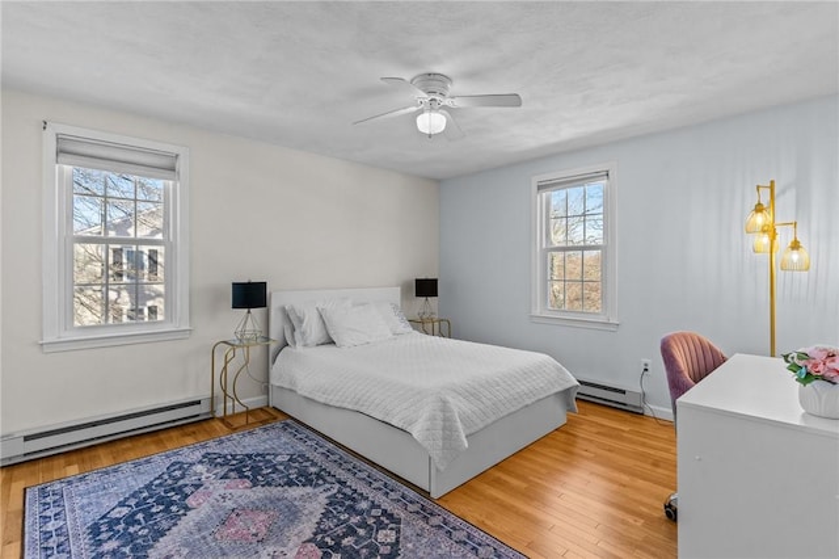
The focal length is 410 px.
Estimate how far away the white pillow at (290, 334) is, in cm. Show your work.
Edges: (288, 318), (291, 346)
True span ~ 26.9 cm
Apparent span = sqrt((291 - 288)**2 + (346 - 318)**2) = 28 px
Distance = focal length * true span / apparent span = 410 * 26.9 / 28 = 393.9 cm
